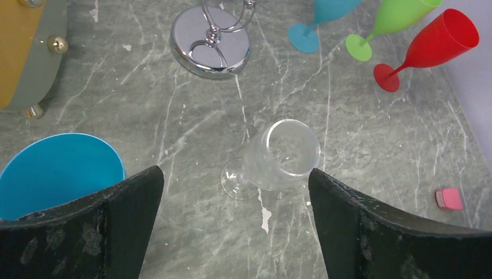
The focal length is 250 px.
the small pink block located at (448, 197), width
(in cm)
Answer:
5 centimeters.
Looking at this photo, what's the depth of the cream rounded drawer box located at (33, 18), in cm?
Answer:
27 centimeters.
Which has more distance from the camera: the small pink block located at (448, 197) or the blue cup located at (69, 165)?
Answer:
The small pink block.
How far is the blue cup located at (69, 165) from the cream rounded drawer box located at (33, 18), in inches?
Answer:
7 inches.
